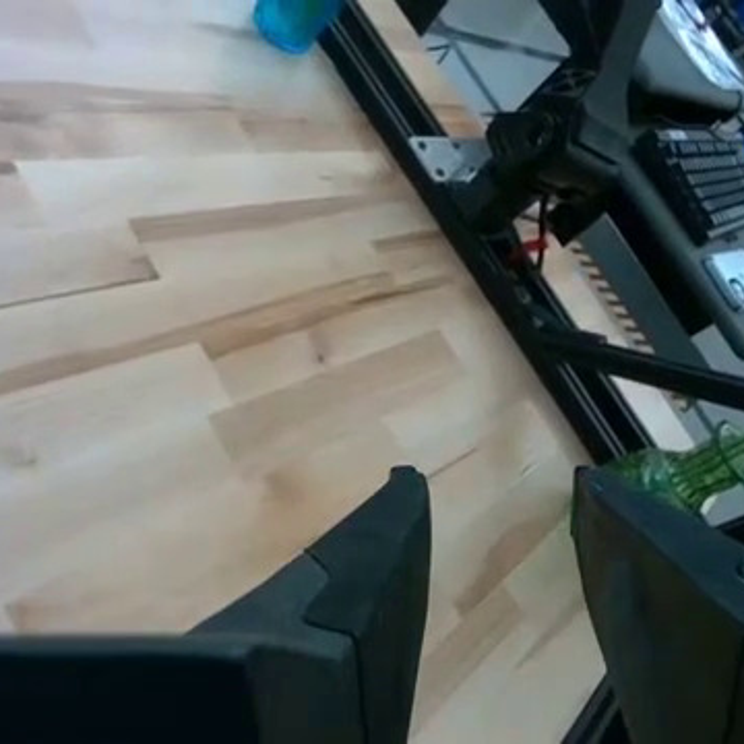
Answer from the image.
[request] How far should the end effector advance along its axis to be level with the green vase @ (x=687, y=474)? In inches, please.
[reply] ~13.1 in
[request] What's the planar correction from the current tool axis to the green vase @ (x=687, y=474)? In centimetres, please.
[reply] 16.1 cm to the right; 17.3 cm down
